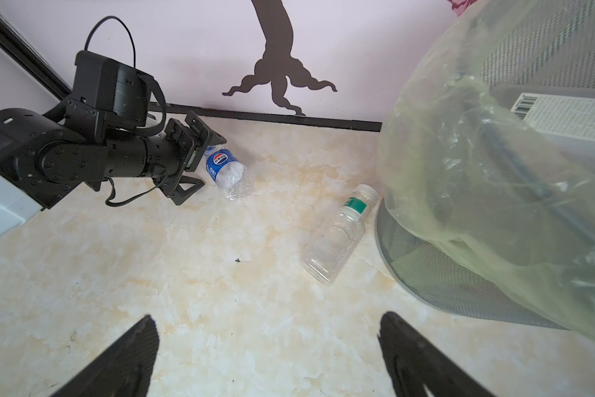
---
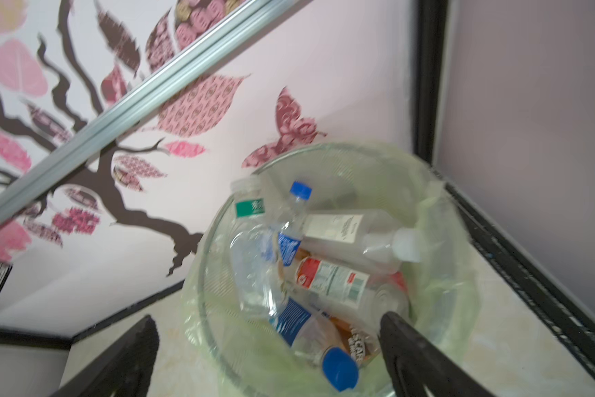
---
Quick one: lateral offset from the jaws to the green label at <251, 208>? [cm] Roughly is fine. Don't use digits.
two centimetres to the left
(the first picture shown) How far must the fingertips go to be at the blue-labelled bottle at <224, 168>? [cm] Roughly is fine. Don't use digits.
thirty-four centimetres
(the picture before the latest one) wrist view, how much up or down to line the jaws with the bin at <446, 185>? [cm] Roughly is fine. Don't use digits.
three centimetres up
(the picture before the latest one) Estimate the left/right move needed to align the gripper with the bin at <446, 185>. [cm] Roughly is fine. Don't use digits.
eleven centimetres to the right
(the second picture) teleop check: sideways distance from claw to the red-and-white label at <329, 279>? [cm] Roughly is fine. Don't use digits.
eight centimetres to the right
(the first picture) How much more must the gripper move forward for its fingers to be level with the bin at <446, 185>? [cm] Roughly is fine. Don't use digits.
seven centimetres
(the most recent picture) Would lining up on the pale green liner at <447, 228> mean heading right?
yes
